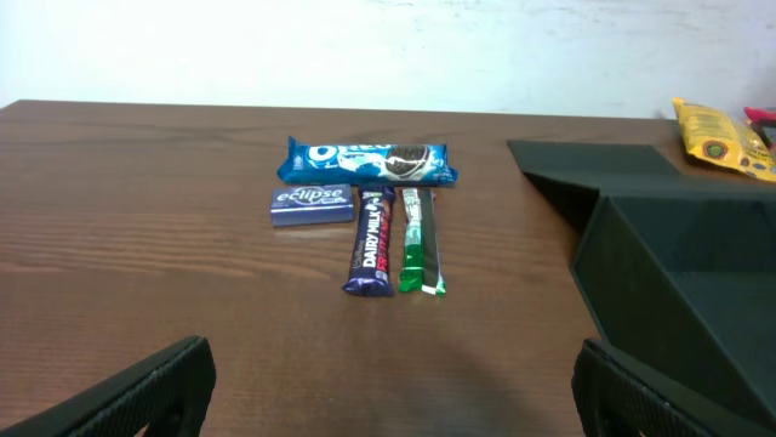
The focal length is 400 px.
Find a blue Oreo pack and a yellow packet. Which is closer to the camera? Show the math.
Blue Oreo pack: at (357, 164), depth ≈ 41.0 cm
Yellow packet: at (723, 141), depth ≈ 49.0 cm
Comparison: 41.0 < 49.0
Closer to the camera: blue Oreo pack
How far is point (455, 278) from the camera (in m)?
0.336
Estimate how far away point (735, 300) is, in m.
0.321
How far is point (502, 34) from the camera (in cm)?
57.0
